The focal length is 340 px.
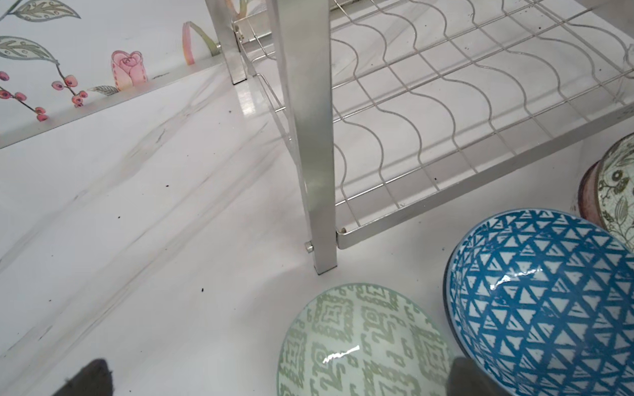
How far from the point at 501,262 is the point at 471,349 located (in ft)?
0.264

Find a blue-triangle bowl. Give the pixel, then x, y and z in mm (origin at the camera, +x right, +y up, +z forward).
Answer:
[556,315], at (175, -80, 276)

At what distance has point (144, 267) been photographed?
0.332 metres

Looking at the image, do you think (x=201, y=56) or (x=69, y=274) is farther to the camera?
(x=201, y=56)

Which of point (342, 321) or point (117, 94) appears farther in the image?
point (117, 94)

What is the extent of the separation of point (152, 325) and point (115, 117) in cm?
27.1

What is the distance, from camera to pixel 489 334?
0.276 metres

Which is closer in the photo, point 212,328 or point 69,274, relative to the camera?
point 212,328

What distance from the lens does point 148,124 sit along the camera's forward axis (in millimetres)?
418

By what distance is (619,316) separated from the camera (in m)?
0.249

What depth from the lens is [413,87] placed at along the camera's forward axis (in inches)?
16.01

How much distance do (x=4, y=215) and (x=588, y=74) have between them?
0.686 meters

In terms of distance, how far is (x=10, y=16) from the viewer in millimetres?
354

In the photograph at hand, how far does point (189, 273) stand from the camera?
1.076 feet

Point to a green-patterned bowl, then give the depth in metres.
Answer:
(368, 394), 0.273 metres

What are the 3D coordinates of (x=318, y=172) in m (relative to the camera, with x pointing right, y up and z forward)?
(-0.001, 0.013, 0.189)

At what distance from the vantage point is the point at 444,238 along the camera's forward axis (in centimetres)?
33.4

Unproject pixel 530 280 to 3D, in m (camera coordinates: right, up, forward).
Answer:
(0.162, -0.059, 0.286)

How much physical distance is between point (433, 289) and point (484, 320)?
1.80 inches
